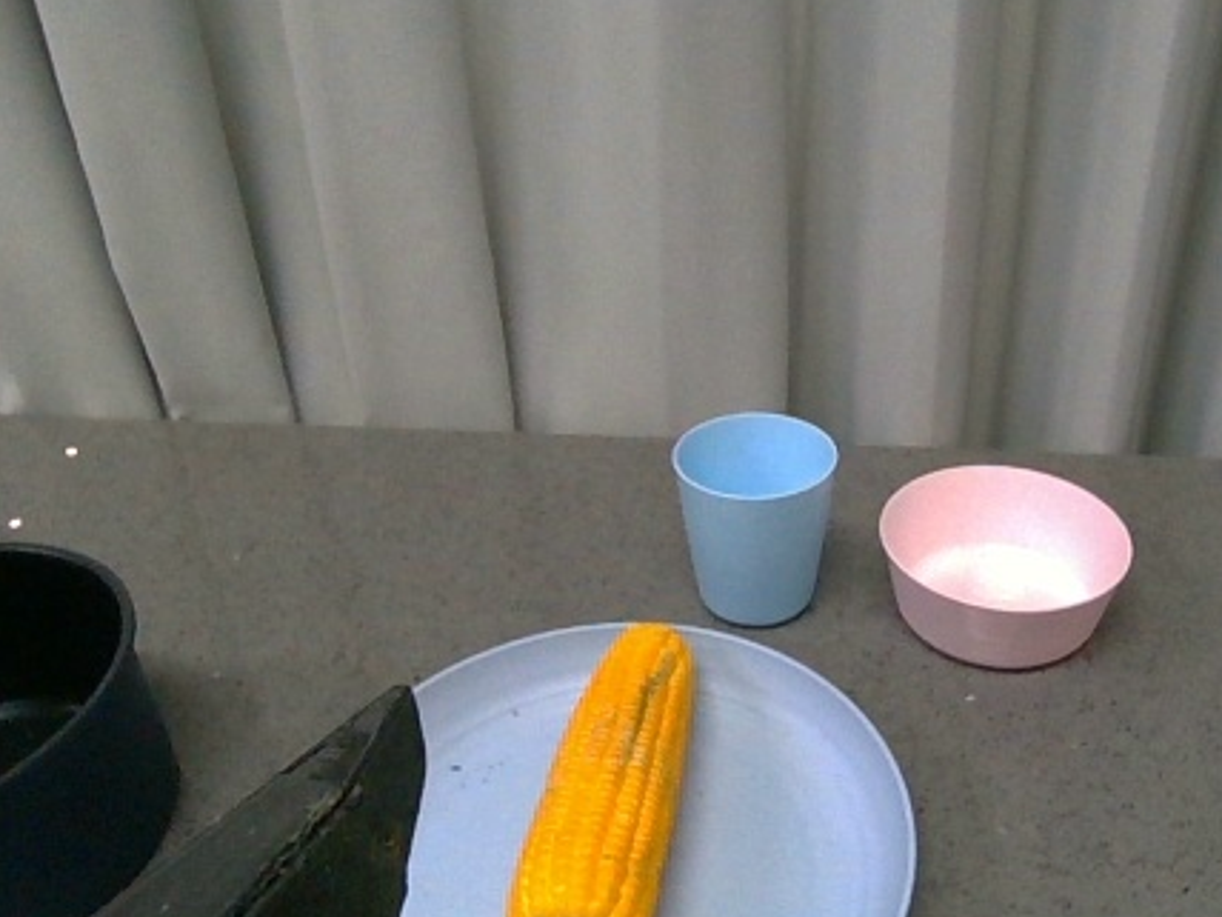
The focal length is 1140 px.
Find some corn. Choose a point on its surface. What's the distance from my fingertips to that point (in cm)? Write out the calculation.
Where the fingertips would meet: pixel (864, 714), depth: about 10.0 cm
Corn: pixel (592, 858), depth: about 37.2 cm
Ahead = object depth - fingertip depth = 37.2 - 10.0 = 27.2 cm
Right of the fingertips: about -6.8 cm
Down from the fingertips: about 10.8 cm
Total distance = sqrt(ahead^2 + right^2 + down^2) = sqrt(27.2^2 + (-6.8)^2 + 10.8^2) = 30.0 cm
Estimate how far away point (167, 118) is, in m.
0.612
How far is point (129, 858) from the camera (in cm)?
42.4
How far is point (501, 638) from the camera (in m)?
0.552
